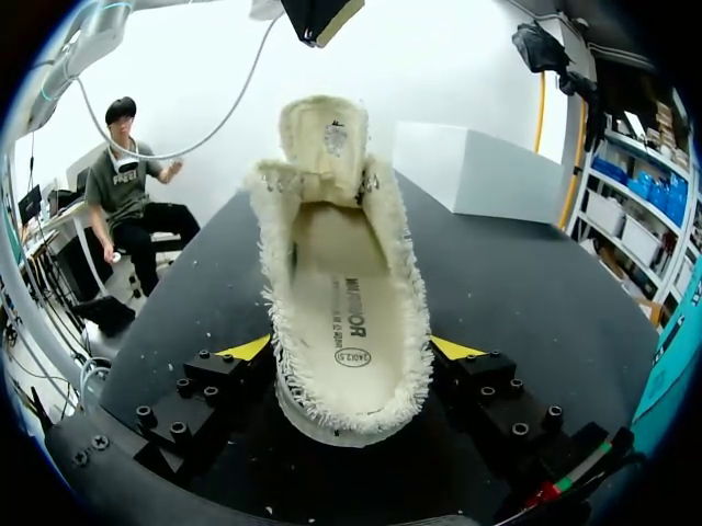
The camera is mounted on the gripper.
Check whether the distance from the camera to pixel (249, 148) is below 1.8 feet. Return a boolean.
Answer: false
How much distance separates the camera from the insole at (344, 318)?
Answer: approx. 0.4 feet
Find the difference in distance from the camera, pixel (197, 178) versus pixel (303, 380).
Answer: approx. 4.0 feet
